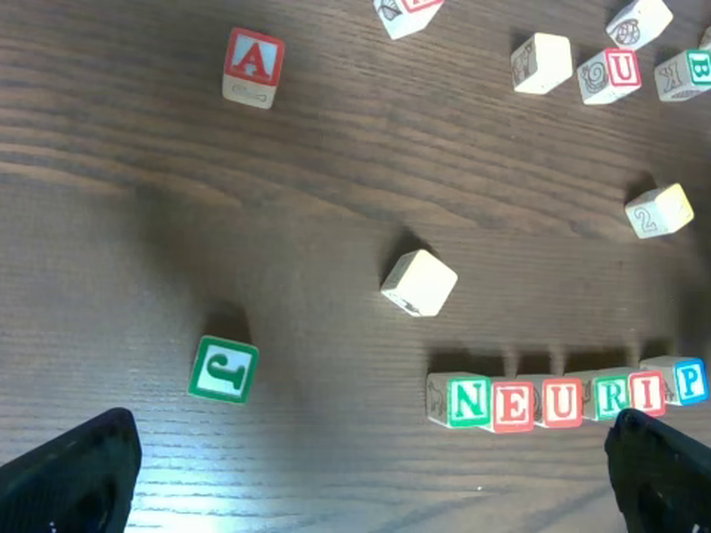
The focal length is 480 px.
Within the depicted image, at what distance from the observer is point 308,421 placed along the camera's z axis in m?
0.29

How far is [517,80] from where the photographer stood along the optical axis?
35.5 cm

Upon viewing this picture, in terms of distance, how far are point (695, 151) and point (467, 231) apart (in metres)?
0.24

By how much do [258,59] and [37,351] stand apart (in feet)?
0.65

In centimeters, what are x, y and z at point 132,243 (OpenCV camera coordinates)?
(-12.4, -1.3, 27.2)

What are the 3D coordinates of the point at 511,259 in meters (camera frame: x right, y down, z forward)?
(0.112, -0.005, 0.341)

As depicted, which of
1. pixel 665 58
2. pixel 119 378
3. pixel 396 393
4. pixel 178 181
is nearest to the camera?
pixel 119 378

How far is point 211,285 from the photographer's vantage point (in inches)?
11.08

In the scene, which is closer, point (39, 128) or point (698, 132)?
point (39, 128)

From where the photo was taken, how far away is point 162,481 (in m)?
0.26

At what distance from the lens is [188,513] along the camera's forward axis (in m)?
0.27

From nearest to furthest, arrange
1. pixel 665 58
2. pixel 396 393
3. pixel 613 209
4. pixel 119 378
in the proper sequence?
pixel 119 378 < pixel 396 393 < pixel 613 209 < pixel 665 58

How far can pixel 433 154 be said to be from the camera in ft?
1.09

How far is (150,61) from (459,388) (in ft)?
0.88

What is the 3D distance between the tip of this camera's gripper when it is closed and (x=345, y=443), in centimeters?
21.2

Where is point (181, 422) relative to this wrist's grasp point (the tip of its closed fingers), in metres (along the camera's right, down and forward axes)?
(-0.098, 0.053, 0.174)

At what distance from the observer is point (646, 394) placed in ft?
1.05

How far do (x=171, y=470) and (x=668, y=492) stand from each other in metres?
0.25

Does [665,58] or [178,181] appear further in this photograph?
[665,58]

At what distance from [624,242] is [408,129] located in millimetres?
196

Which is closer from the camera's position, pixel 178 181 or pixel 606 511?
pixel 178 181

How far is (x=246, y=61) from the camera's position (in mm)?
270

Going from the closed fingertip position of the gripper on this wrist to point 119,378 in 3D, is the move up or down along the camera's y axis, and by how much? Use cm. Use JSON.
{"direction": "down", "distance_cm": 2.7}

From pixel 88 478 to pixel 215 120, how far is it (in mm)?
249

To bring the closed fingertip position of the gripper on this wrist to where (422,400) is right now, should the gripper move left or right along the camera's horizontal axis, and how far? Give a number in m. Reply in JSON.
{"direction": "right", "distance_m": 0.042}

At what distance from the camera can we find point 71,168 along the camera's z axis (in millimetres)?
268

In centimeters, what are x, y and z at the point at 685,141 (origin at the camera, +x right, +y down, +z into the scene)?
(28.5, -10.8, 40.4)
